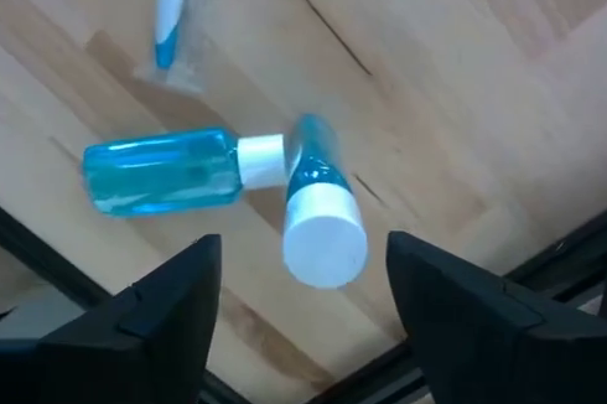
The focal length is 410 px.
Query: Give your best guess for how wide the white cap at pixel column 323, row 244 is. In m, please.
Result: About 0.023 m across.
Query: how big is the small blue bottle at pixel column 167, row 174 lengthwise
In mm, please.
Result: It measures roughly 91 mm.
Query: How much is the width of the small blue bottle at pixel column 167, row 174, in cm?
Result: Looks like 3.5 cm.
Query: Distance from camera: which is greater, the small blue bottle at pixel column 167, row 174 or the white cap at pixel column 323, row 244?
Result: The more distant is the small blue bottle.
